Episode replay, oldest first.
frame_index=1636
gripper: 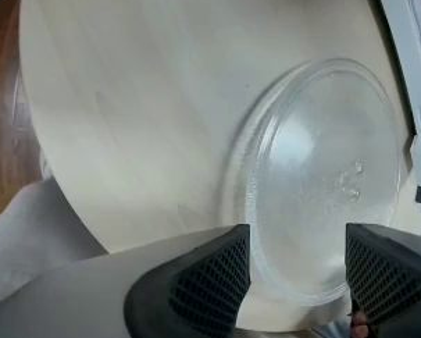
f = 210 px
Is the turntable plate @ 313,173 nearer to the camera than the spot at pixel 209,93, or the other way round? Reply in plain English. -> In this photo, of the spot at pixel 209,93 and the turntable plate @ 313,173, the one closer to the camera is the spot at pixel 209,93.
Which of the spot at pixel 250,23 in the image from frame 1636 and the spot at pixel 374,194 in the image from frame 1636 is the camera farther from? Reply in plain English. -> Of the spot at pixel 250,23 in the image from frame 1636 and the spot at pixel 374,194 in the image from frame 1636, the one sitting further away is the spot at pixel 374,194 in the image from frame 1636.
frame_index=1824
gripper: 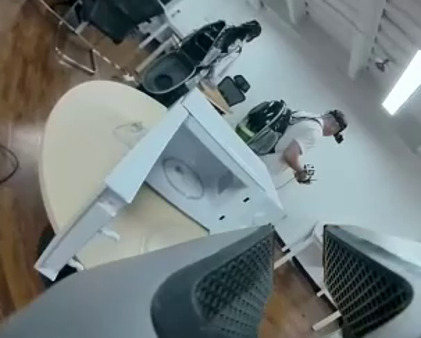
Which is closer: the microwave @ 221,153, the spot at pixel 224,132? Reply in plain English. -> Between the microwave @ 221,153 and the spot at pixel 224,132, the one more in the foreground is the microwave @ 221,153.
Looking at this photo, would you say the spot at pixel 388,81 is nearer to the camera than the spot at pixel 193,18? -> yep
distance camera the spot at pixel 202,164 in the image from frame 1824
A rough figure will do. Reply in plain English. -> Measured from the camera, the spot at pixel 202,164 in the image from frame 1824 is 913 millimeters away.
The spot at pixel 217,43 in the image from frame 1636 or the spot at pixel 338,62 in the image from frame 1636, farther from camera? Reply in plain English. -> Of the spot at pixel 217,43 in the image from frame 1636 and the spot at pixel 338,62 in the image from frame 1636, the more distant from the viewpoint is the spot at pixel 338,62 in the image from frame 1636.
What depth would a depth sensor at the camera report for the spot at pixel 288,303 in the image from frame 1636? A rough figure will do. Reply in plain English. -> Measured from the camera, the spot at pixel 288,303 in the image from frame 1636 is 202 millimeters away.
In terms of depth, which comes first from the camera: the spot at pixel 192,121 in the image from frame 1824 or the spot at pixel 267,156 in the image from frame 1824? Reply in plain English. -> Comparing how far the spot at pixel 192,121 in the image from frame 1824 and the spot at pixel 267,156 in the image from frame 1824 are from the camera, the nearer is the spot at pixel 192,121 in the image from frame 1824.
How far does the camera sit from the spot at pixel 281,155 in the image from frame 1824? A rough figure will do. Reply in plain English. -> The spot at pixel 281,155 in the image from frame 1824 lies at roughly 1422 millimeters from the camera.
